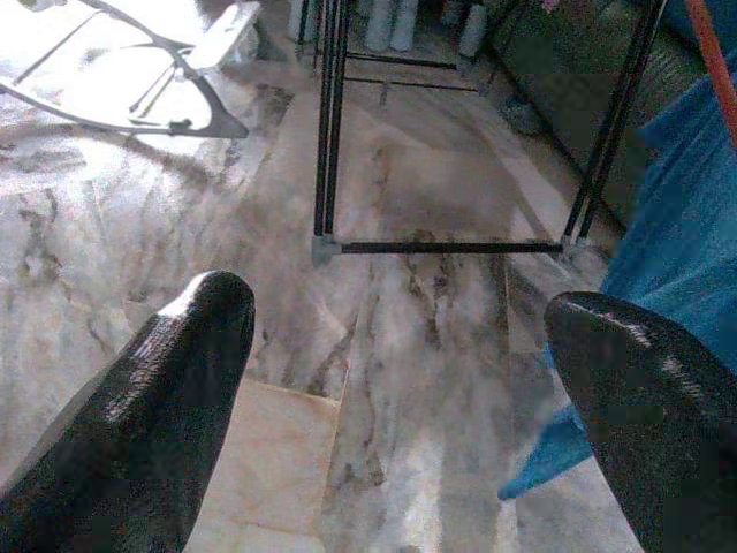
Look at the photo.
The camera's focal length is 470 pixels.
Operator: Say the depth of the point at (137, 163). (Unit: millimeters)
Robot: About 948 millimeters
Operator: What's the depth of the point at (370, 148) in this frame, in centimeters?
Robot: About 112.2 centimeters
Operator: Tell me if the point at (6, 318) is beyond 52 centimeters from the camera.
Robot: Yes
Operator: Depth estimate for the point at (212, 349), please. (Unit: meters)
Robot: About 0.077 meters
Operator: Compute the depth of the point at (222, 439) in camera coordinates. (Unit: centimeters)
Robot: About 8.8 centimeters
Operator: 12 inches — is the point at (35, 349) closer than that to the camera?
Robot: No
